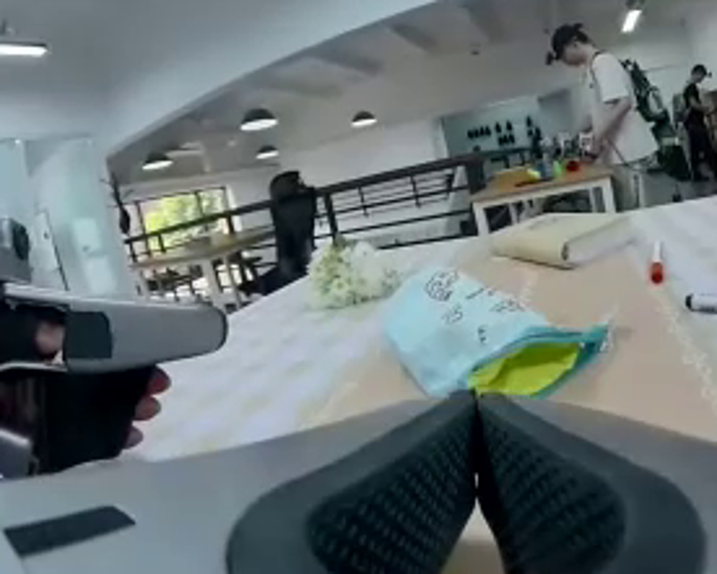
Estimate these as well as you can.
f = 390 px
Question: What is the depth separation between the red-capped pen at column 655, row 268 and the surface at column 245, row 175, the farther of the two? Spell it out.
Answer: Five hundred forty-four centimetres

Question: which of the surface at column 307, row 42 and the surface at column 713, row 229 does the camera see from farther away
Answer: The surface at column 307, row 42

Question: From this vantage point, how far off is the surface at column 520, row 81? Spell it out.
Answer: Four hundred fifty-two centimetres

